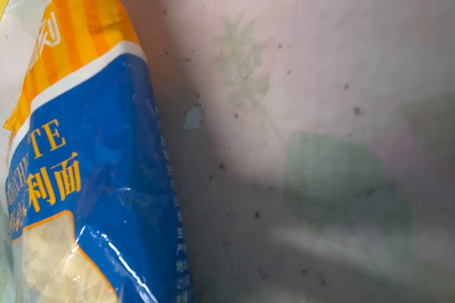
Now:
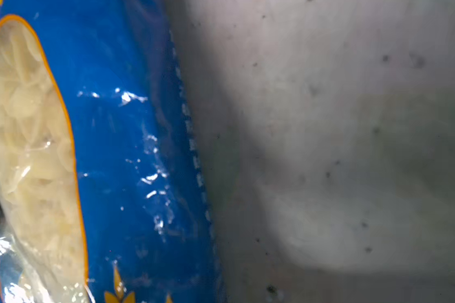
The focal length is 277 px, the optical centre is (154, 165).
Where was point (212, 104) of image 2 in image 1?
[197, 260]
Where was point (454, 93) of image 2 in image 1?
out of view
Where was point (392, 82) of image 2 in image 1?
[309, 286]
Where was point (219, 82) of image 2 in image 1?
[201, 246]
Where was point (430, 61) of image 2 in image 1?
[328, 281]
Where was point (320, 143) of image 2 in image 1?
out of view
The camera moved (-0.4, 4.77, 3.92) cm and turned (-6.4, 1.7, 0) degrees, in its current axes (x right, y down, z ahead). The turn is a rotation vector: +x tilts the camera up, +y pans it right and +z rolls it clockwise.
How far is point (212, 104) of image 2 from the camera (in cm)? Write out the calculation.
Same point in image 1: (197, 260)
Lens distortion: small, but non-square pixels can throw off triangulation
Depth by eye: about 9.8 cm
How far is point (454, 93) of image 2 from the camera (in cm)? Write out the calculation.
Same point in image 1: out of view, so can't triangulate
Depth by eye: about 5.9 cm
